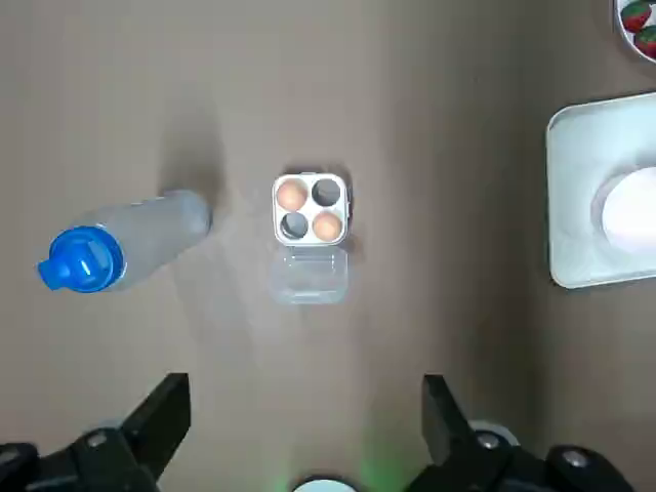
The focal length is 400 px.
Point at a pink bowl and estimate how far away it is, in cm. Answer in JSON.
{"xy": [627, 216], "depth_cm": 55.6}
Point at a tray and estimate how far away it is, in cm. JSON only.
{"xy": [575, 195], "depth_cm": 58.0}
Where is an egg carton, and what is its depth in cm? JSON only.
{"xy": [311, 210], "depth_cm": 56.8}
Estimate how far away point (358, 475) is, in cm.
69.9
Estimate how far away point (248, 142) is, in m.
0.573
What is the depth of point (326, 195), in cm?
57.5
